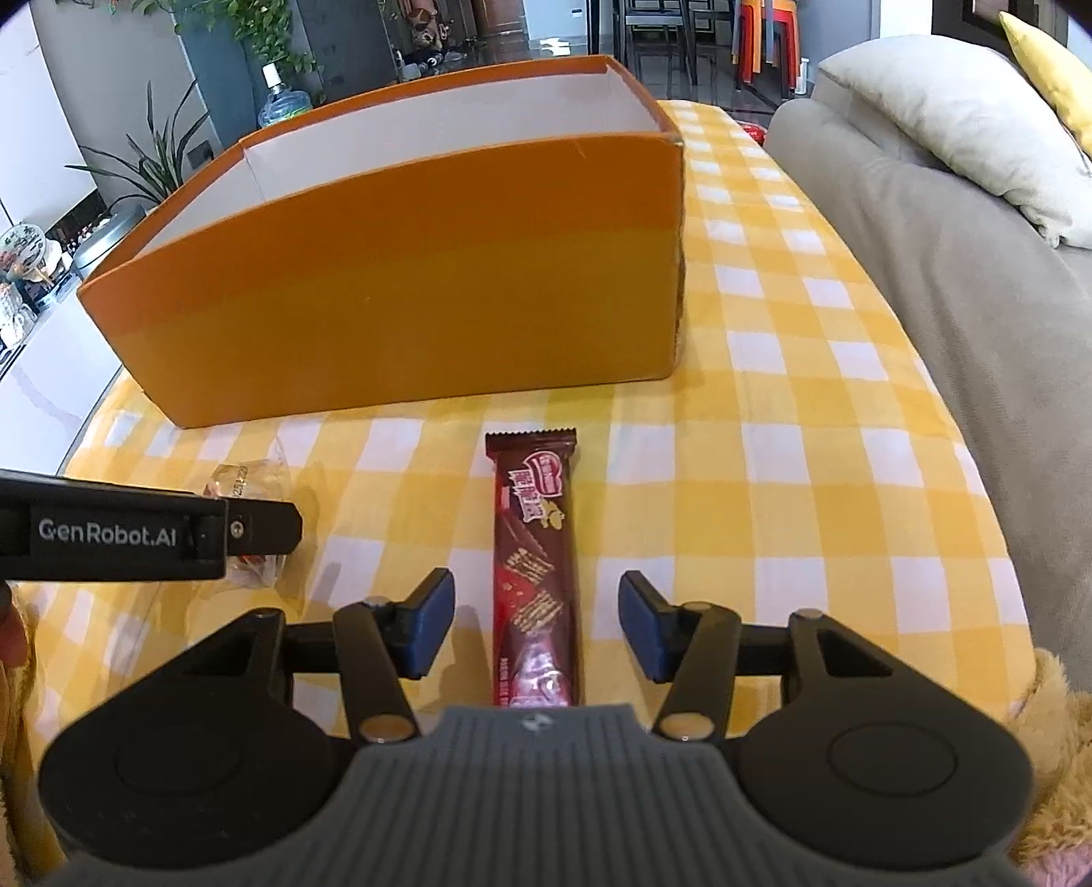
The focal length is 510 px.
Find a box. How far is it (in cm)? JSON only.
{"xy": [409, 272], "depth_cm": 18.4}
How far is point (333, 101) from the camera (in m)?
2.101
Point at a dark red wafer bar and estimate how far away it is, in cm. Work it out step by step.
Location: (536, 573)
Edges: (493, 569), (575, 567)
Size in the image = sqrt((575 - 493)**2 + (569 - 567)**2) = 82 px
Physical size ~ 2.3 cm
Distance from the camera = focal length * physical size / size in the image = 510 * 2.3 / 82 = 14.3 cm
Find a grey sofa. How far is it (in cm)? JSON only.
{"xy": [956, 287], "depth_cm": 32.4}
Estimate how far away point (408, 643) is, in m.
0.094
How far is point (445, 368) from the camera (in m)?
0.224
